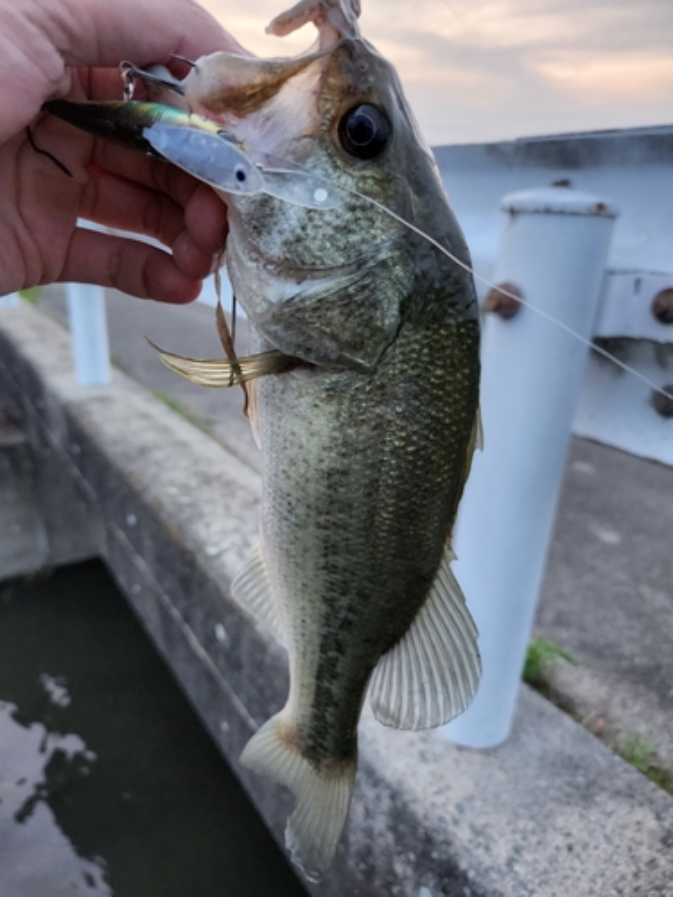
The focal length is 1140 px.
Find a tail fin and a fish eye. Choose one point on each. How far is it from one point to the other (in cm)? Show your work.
Tail fin: pixel (307, 792), depth ~ 37.6 cm
Fish eye: pixel (365, 131), depth ~ 30.5 cm
Offset across the image ~ 20.0 cm
Depth offset = 37.6 - 30.5 = 7.1 cm
Total distance = sqrt(offset across the image**2 + depth offset**2) = sqrt(20.0**2 + 7.1**2) = 21.2 cm
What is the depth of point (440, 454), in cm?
31.9
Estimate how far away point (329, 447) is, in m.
0.32
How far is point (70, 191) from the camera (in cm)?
39.7
